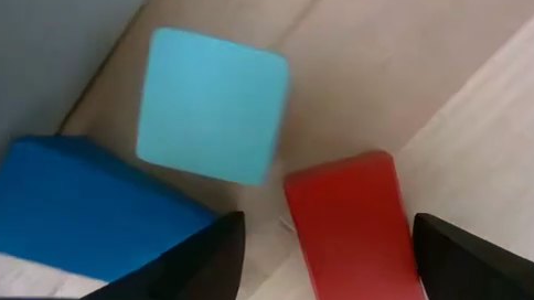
If this photo were flipped left to right, would the dark blue block at column 75, row 209 appear to the right or left of the red block at column 356, row 254? right
If the robot grabbed at the view's centre and missed the dark blue block at column 75, row 209, which way should the next attempt move, right or left? left
Turn this picture upside down. Is the light cyan cube at column 213, row 103 then on the left or right of the red block at column 356, row 254? right
